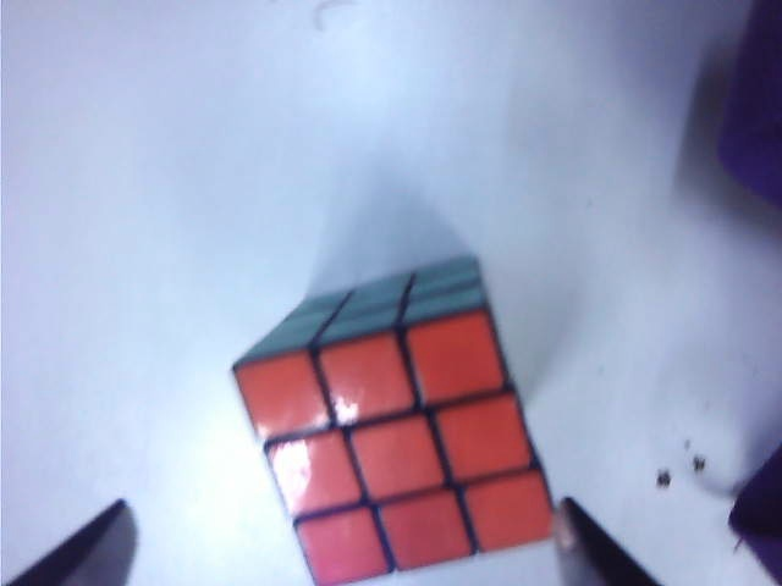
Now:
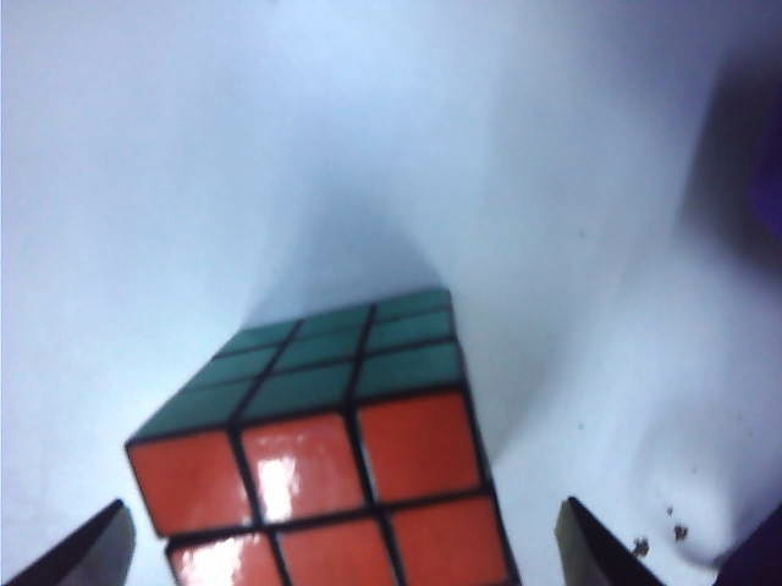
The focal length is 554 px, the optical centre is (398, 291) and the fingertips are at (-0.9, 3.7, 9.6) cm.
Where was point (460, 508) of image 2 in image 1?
[489, 405]
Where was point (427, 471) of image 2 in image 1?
[461, 376]
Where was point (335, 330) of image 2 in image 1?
[383, 291]
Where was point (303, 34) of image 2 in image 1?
[350, 54]
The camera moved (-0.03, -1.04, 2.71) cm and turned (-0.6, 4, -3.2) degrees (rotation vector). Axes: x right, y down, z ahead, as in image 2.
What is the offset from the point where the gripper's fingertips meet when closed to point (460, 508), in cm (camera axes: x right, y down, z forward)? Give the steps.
In image 1: (489, 405)
Lens distortion: small
Corrected for the turn = (489, 405) rotated by (0.6, -4, 3.2) degrees = (443, 402)
Disparity in y = 402 − 508 = -106 px
Pixels from centre = 402 − 291 = 111 px
Depth = (focal length × move down − pixels from centre × move ahead) ÷ disparity = (554 × (-1.04) − 111 × 2.71) ÷ (-106) = (-576.16 − 300.81) ÷ (-106) = -876.97 ÷ (-106) = 8.3 cm
Right of the camera = (x − centre x) × depth ÷ focal length = (460 − 398) × 8.3 ÷ 554 = 0.9 cm
Down from the camera = (y − centre y) × depth ÷ focal length = (508 − 291) × 8.3 ÷ 554 = 3.3 cm
Offset = (right, down, depth) − fingertips = (0.9, 3.3, 8.3) − (-0.9, 3.7, 9.6) = (1.8, -0.4, -1.3) cm
Between the fingers? maybe
